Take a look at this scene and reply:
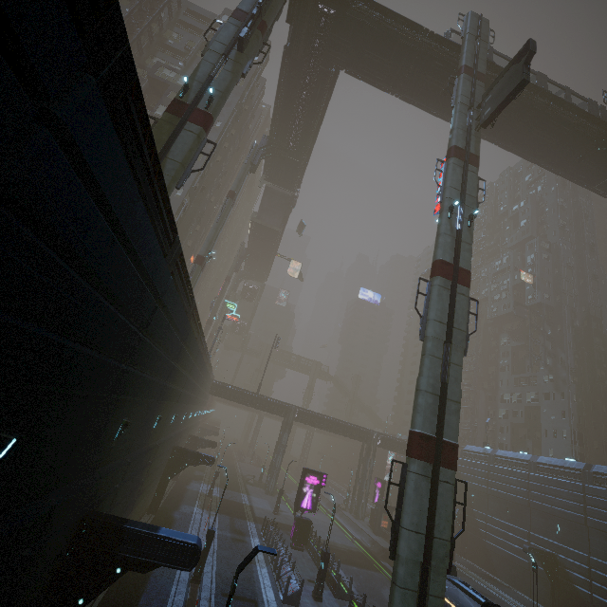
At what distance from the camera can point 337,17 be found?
85.6 feet

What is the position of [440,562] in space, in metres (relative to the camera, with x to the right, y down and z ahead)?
(5.27, 9.97, 11.66)

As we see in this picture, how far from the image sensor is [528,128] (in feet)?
97.5

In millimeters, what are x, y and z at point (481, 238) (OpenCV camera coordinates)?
(46838, -17112, 79938)

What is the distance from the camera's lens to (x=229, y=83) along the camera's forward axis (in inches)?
663

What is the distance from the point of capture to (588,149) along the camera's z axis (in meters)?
29.5

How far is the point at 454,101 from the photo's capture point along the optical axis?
22.0 metres

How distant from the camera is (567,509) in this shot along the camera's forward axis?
31172 mm

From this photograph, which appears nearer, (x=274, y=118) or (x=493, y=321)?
(x=274, y=118)

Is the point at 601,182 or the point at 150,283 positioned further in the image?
the point at 601,182

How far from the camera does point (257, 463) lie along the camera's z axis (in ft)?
212

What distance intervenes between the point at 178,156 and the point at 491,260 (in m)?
82.6

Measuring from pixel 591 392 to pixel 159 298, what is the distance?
6925cm

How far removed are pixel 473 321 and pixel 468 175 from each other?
61843 mm

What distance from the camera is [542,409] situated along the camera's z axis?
51.8 metres

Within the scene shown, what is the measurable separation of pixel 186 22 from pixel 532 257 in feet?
240

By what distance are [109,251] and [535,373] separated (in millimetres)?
68962

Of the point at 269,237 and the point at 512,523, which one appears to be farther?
the point at 269,237

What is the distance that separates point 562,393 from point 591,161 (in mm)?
36975

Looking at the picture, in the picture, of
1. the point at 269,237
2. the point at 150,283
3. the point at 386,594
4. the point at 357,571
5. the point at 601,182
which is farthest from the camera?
the point at 269,237

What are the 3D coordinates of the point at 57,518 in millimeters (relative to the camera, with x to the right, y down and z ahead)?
(-5797, 5060, 7148)

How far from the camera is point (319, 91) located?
32062 mm

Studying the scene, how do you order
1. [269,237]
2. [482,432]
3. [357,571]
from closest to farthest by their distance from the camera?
[357,571] < [269,237] < [482,432]
